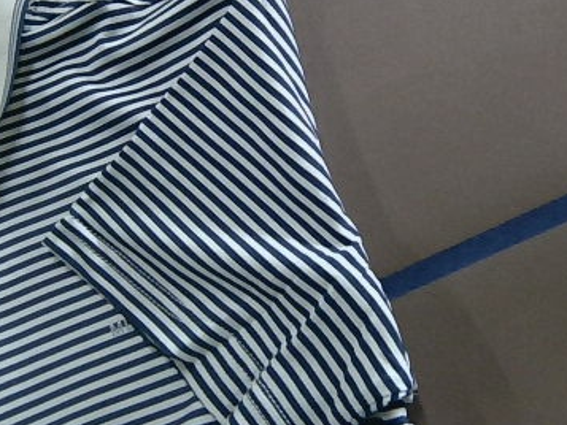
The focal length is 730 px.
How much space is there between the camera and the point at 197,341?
32.3 cm

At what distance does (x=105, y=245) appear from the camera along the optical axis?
1.138 feet

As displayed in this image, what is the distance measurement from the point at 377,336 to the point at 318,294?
0.030m

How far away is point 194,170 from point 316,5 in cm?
9.5

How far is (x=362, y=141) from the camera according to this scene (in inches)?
12.72

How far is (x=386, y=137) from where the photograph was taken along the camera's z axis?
32.0 cm

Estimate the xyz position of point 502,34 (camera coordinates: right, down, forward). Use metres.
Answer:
(0.093, -0.076, 0.308)

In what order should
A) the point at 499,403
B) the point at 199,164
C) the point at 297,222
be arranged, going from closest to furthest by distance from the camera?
1. the point at 499,403
2. the point at 297,222
3. the point at 199,164

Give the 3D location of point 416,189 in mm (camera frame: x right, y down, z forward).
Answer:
(57, -10, 313)

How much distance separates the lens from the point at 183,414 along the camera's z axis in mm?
325

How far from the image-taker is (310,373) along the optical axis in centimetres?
30.1

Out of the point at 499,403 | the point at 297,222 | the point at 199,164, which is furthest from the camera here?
the point at 199,164

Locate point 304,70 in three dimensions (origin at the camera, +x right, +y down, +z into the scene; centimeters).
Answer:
(1.0, -6.6, 33.5)

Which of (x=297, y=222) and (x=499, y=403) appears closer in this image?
(x=499, y=403)

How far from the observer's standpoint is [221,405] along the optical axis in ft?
1.040

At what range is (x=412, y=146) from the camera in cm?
31.6

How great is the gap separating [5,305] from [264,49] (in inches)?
6.88

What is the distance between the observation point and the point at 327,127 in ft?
1.079

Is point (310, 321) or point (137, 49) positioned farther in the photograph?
point (137, 49)

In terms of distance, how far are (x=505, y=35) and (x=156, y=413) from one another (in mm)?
223

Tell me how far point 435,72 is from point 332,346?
125mm

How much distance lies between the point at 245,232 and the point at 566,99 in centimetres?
14.6

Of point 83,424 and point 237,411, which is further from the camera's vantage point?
point 83,424
